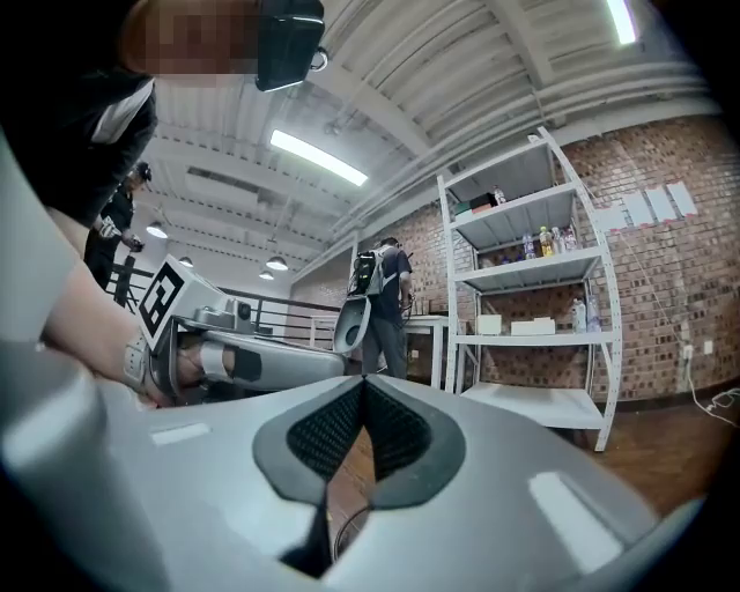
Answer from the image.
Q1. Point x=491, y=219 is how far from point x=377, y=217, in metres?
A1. about 2.021 m

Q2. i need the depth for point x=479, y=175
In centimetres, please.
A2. about 102.3 cm

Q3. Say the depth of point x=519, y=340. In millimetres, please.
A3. about 669 mm

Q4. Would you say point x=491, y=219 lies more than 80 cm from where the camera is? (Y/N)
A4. Y

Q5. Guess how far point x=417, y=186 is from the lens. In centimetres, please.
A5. about 204.6 cm

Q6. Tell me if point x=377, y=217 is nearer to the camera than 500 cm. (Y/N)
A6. Y

